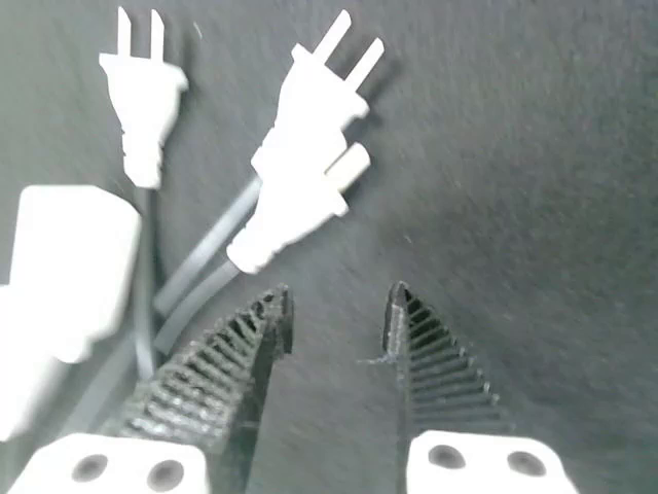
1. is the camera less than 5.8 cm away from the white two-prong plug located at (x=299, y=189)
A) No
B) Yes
A
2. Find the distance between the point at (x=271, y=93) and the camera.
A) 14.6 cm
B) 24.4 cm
A
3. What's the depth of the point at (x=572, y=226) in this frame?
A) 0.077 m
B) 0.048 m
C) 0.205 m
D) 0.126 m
D
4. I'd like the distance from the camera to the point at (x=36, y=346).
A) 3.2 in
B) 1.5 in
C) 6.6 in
C
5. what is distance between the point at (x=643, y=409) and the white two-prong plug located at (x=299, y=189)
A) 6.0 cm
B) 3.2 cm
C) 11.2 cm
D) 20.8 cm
C
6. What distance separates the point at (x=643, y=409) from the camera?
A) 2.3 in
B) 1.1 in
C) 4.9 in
C
